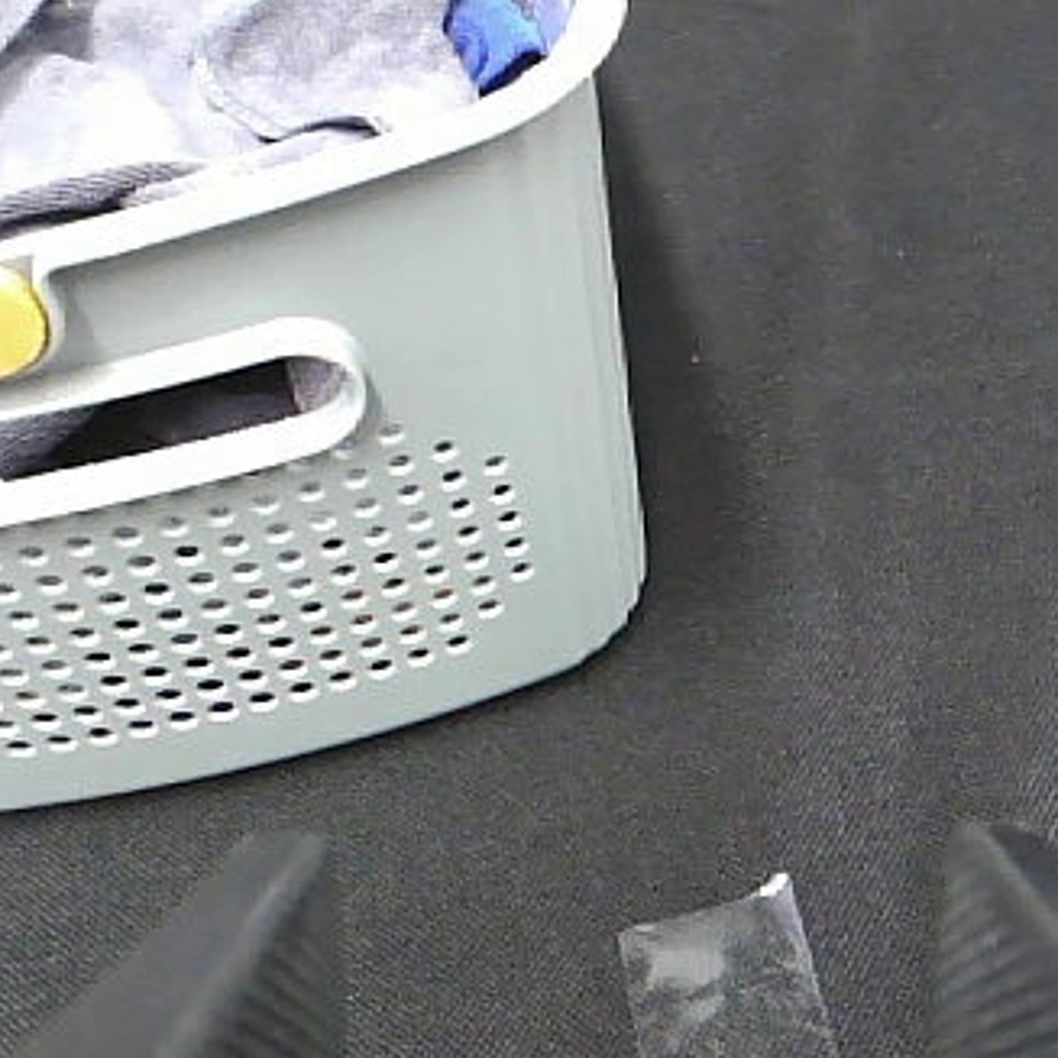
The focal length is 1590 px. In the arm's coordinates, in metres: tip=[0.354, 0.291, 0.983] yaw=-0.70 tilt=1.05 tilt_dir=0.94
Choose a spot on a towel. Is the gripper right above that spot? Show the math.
Towel: at (169, 95)
Spot straight below the gripper: below the image
Gap right in the image: about -0.163 m
Gap up in the image: about 0.377 m
Image right, in the arm's axes = (cos(yaw), sin(yaw)) = (cos(-0.70), sin(-0.70)) = (0.765, -0.644)
Image up, in the arm's axes = (-sin(yaw), cos(yaw)) = (0.644, 0.765)
Move = gap right * image right + gap up * image up = -0.163 * (0.765, -0.644) + 0.377 * (0.644, 0.765) = (0.118, 0.393) m
New position = tip + move = (0.354, 0.291) + (0.118, 0.393) = (0.472, 0.684) m
Length of the move = sqrt(0.118^2 + 0.393^2) = 0.410 m
Lined up (within 0.02 m)? 0.410 >= 0.02, so no
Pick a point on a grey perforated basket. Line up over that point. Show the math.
Grey perforated basket: at (444, 561)
Spot straight below the gripper: below the image
Gap right in the image: about -0.062 m
Gap up in the image: about 0.185 m
Image right, in the arm's axes = (cos(yaw), sin(yaw)) = (cos(-0.70), sin(-0.70)) = (0.765, -0.644)
Image up, in the arm's axes = (-sin(yaw), cos(yaw)) = (0.644, 0.765)
Move = gap right * image right + gap up * image up = -0.062 * (0.765, -0.644) + 0.185 * (0.644, 0.765) = (0.072, 0.181) m
New position = tip + move = (0.354, 0.291) + (0.072, 0.181) = (0.426, 0.472) m
Length of the move = sqrt(0.072^2 + 0.181^2) = 0.195 m
Lined up before moving (within 0.02 m)? 0.195 >= 0.02, so no
